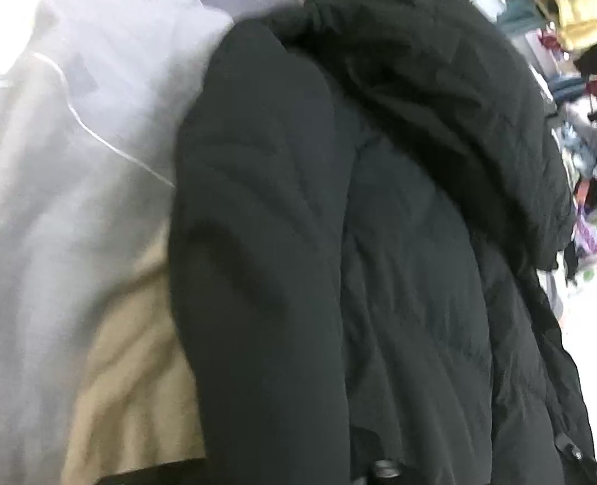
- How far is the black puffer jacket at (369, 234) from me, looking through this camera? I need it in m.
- approx. 0.193 m
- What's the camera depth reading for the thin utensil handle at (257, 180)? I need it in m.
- This image doesn't seem to have a thin utensil handle in it.
